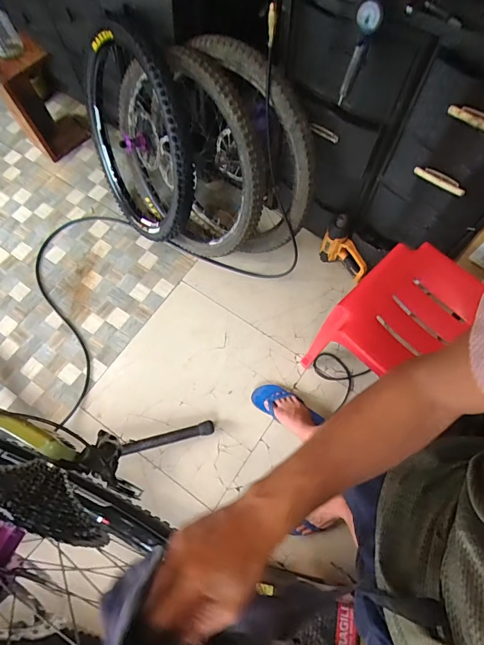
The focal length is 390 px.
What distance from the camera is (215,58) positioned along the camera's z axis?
1.10 meters

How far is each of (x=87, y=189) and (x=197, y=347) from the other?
0.88m

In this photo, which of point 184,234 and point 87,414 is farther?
point 184,234

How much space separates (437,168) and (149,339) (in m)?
1.05

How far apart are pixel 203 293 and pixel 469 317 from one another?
898 millimetres

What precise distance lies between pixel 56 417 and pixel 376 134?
1329 mm

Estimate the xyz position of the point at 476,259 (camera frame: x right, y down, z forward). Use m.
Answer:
(0.707, -0.191, 1.163)

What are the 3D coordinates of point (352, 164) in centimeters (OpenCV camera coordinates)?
(31.9, -45.7, 111.3)

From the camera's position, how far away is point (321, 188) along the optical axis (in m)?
1.20

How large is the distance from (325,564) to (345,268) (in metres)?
0.99

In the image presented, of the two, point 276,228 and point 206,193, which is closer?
point 276,228

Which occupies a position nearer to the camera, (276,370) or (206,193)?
(276,370)

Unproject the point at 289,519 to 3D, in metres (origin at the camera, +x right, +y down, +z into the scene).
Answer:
(0.044, 0.184, 0.361)

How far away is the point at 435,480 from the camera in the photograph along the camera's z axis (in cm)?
46.5

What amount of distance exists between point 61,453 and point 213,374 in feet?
3.10

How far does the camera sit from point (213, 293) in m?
1.50

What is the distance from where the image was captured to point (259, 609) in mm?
356

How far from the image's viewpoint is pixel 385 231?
1293 mm

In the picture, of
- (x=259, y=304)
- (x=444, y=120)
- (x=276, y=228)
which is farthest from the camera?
(x=259, y=304)

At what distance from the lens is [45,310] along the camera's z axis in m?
1.47

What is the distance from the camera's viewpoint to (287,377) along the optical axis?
53.30 inches

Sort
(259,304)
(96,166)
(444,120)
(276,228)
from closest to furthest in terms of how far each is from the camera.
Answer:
1. (444,120)
2. (276,228)
3. (259,304)
4. (96,166)

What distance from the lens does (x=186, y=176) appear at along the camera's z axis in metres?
1.17
